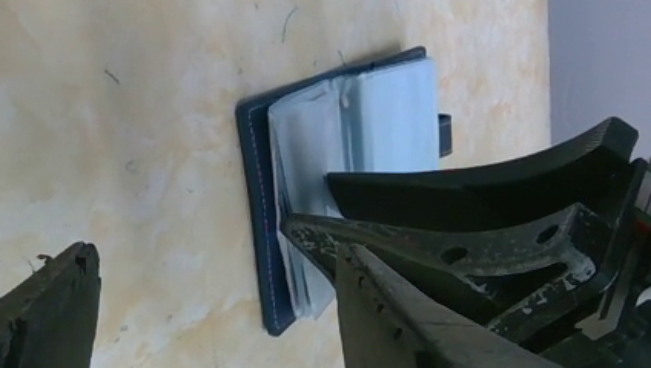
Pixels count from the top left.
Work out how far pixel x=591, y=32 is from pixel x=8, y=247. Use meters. 0.644 m
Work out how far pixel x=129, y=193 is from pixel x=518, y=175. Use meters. 0.140 m
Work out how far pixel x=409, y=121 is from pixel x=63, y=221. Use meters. 0.222 m
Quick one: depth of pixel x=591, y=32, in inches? 27.4 in
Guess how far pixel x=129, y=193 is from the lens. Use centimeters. 21.7 cm
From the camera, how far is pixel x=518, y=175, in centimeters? 25.5 cm
